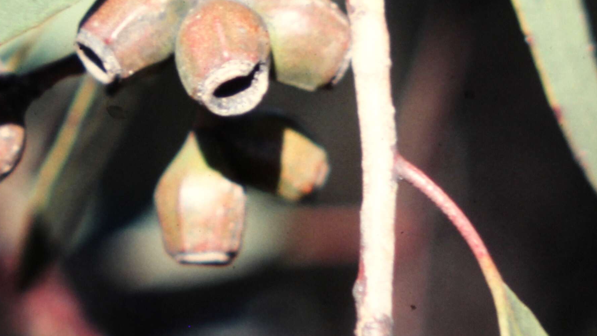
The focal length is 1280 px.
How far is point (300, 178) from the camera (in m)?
0.11
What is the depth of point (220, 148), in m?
0.11
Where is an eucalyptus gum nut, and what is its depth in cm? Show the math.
Pixel: (199, 209)
Edges: (185, 139), (213, 264)
Span in pixels = √((213 - 185)² + (264 - 139)²) = 128 px
Actual span ≈ 1.1 cm
Depth = focal length · actual span / span in pixels = 1280 · 1.1 / 128 = 11.0 cm
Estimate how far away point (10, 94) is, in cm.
10.8
